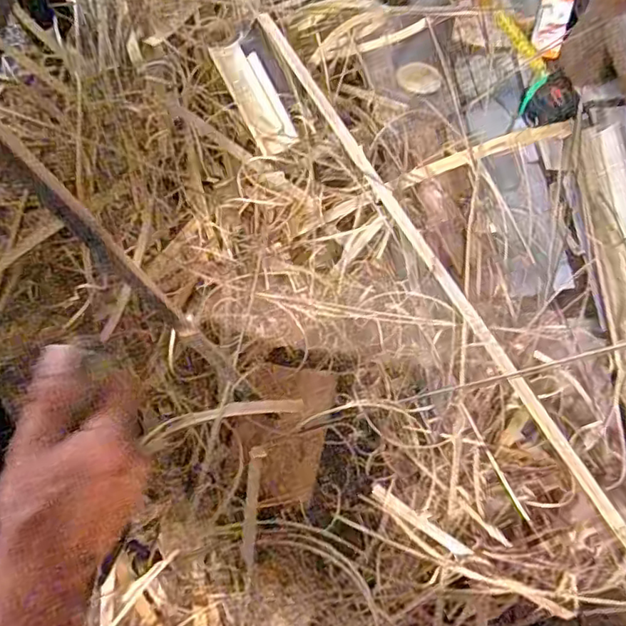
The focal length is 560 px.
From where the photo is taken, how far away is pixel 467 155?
0.733 meters

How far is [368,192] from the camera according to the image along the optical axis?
0.764 metres

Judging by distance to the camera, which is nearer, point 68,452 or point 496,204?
point 68,452

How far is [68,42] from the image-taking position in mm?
788

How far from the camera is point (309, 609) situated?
2.192 ft

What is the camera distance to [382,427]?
0.675 m

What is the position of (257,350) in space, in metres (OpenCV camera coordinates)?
(-0.072, 0.048, 0.726)

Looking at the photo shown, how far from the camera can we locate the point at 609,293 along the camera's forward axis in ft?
2.445

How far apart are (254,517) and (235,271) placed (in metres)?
0.306

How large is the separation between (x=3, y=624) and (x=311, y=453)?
16.21 inches

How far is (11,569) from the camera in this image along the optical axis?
1.018 feet

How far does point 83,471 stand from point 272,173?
1.687 feet

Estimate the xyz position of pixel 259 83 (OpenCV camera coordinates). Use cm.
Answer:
(-7.3, -31.4, 75.8)

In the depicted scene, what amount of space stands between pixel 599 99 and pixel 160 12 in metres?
0.655

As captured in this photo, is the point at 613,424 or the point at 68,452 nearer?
the point at 68,452

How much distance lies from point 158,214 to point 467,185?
1.365 ft

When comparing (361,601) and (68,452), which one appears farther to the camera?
(361,601)

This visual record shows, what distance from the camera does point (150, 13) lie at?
0.778 m

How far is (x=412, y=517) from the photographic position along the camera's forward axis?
59.8 centimetres

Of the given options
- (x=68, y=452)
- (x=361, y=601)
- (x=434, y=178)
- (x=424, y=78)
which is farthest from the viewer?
(x=424, y=78)

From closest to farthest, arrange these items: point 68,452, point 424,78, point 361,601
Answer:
point 68,452 → point 361,601 → point 424,78

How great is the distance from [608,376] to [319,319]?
364 millimetres

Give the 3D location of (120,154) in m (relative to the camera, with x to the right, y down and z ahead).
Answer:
(-0.250, -0.206, 0.724)
